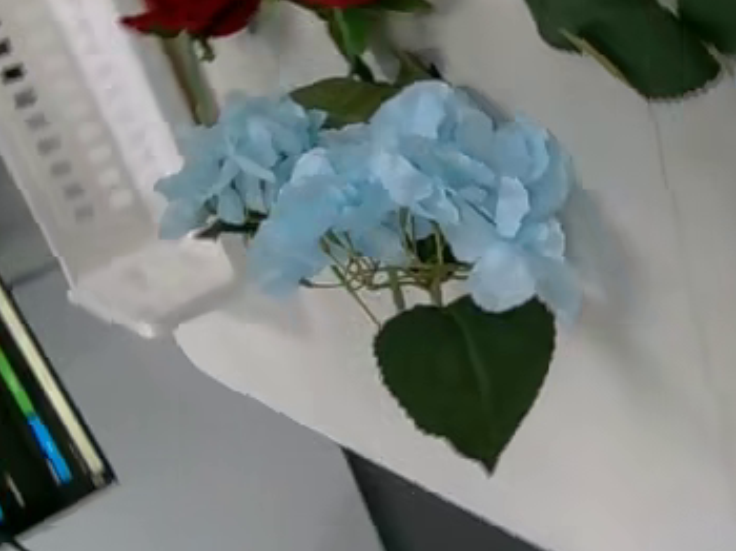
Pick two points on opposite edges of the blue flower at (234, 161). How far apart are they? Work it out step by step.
Real size ≈ 10.3 cm
Opposite edges: (189, 232), (275, 100)
Size in the image = sqrt((275 - 189)^2 + (232 - 100)^2) = 158 px
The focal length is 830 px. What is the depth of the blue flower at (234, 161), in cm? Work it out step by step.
Depth = focal length * real size / size in the image = 830 * 10.3 / 158 = 54.1 cm
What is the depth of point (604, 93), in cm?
35.5
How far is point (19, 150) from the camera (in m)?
0.81
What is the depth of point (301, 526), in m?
2.93
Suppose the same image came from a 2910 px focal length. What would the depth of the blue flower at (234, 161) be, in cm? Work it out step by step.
Depth = focal length * real size / size in the image = 2910 * 10.3 / 158 = 189.7 cm
